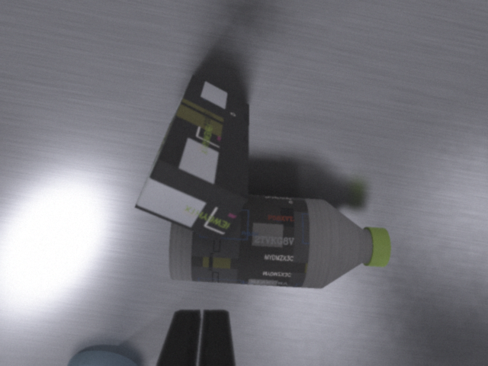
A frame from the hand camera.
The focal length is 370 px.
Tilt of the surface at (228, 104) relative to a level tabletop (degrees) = 90
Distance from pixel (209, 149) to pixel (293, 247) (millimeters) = 103
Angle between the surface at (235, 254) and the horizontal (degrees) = 24
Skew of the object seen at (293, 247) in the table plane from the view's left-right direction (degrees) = 4
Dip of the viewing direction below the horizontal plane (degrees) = 55
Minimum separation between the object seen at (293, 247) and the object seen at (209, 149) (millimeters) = 34
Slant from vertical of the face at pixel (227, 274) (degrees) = 85
